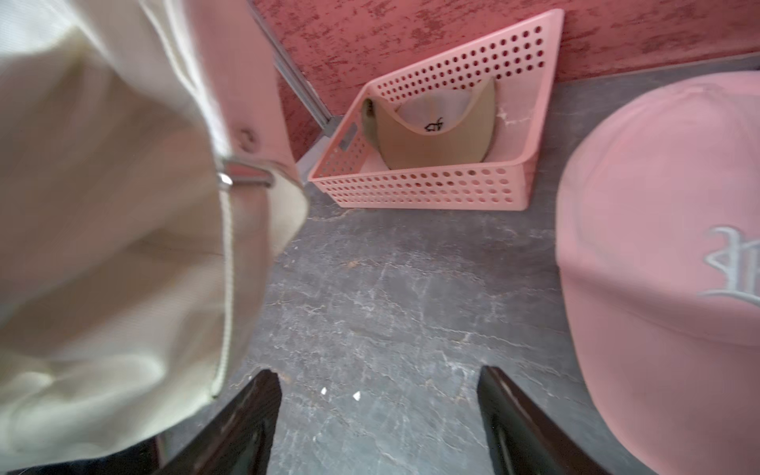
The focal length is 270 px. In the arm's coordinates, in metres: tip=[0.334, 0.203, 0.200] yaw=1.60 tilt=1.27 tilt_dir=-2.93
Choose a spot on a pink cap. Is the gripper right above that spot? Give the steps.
Pink cap: at (658, 200)
Where the gripper would land: (496, 449)
Gap right in the picture ≈ 0.148 m
Gap up in the picture ≈ 0.100 m
Picture right, in the arm's axes = (cos(yaw), sin(yaw)) = (cos(1.60), sin(1.60)) = (-0.029, 1.000)
Picture up, in the arm's axes = (-sin(yaw), cos(yaw)) = (-1.000, -0.029)
Move = gap right · picture right + gap up · picture up = 0.148 · (-0.029, 1.000) + 0.100 · (-1.000, -0.029) = (-0.104, 0.145) m
Goal = tip + move = (0.334, 0.203) + (-0.104, 0.145) = (0.230, 0.348) m
Length of the move = √((-0.104)² + 0.145²) = 0.178 m
Lined up (within 0.02 m)? 0.178 ≥ 0.02, so no
